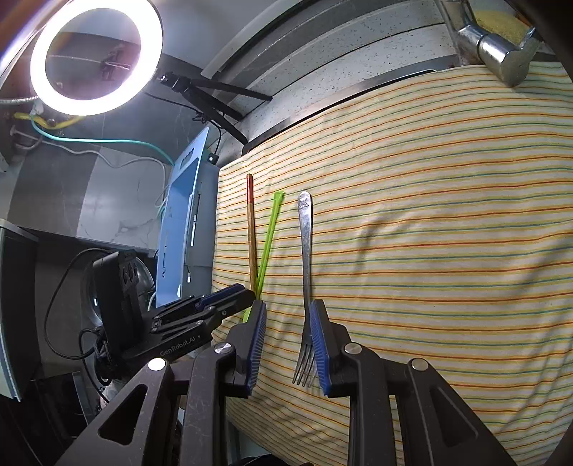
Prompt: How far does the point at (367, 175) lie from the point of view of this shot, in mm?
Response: 165 mm

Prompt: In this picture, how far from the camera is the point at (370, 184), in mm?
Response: 163 mm

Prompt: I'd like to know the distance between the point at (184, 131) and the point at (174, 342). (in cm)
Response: 53.6 cm

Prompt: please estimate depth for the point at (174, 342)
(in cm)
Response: 14.5 cm

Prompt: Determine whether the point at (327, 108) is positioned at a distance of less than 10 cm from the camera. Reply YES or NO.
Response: NO

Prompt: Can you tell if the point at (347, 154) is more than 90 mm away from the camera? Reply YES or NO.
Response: YES

